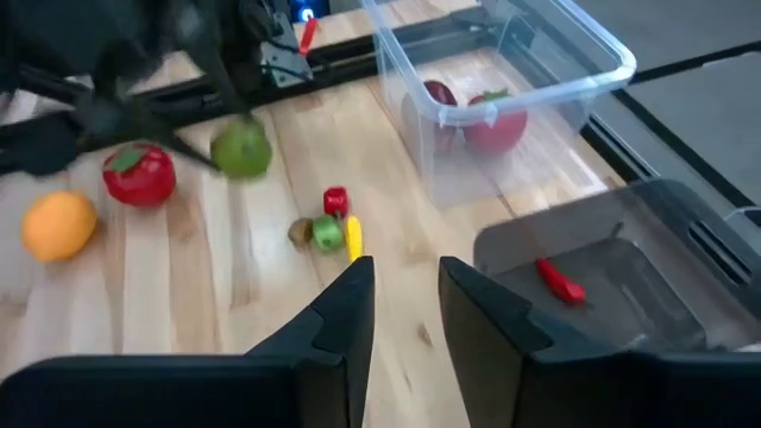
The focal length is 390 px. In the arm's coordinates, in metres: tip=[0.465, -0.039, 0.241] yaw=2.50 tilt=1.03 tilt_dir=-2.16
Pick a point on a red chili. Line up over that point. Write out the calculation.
Red chili: pixel (568, 291)
Where the gripper would land: below the picture
Gap right in the picture ~ 0.139 m
Gap up in the picture ~ 0.101 m
Picture right, in the arm's axes = (cos(yaw), sin(yaw)) = (cos(2.50), sin(2.50)) = (-0.801, 0.598)
Picture up, in the arm's axes = (-sin(yaw), cos(yaw)) = (-0.598, -0.801)
Move = gap right * picture right + gap up * picture up = 0.139 * (-0.801, 0.598) + 0.101 * (-0.598, -0.801) = (-0.172, 0.002) m
Goal = tip + move = (0.465, -0.039) + (-0.172, 0.002) = (0.293, -0.037) m
Length of the move = sqrt((-0.172)**2 + 0.002**2) = 0.172 m
Lined up before moving (within 0.02 m)? 0.172 >= 0.02, so no
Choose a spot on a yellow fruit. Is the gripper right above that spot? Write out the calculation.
Yellow fruit: pixel (62, 215)
Where the gripper would land: below the picture
Gap right in the picture ~ -0.338 m
Gap up in the picture ~ 0.177 m
Picture right, in the arm's axes = (cos(yaw), sin(yaw)) = (cos(2.50), sin(2.50)) = (-0.801, 0.598)
Picture up, in the arm's axes = (-sin(yaw), cos(yaw)) = (-0.598, -0.801)
Move = gap right * picture right + gap up * picture up = -0.338 * (-0.801, 0.598) + 0.177 * (-0.598, -0.801) = (0.165, -0.344) m
Goal = tip + move = (0.465, -0.039) + (0.165, -0.344) = (0.630, -0.383) m
Length of the move = sqrt(0.165**2 + (-0.344)**2) = 0.382 m
Lined up (within 0.02 m)? 0.382 >= 0.02, so no
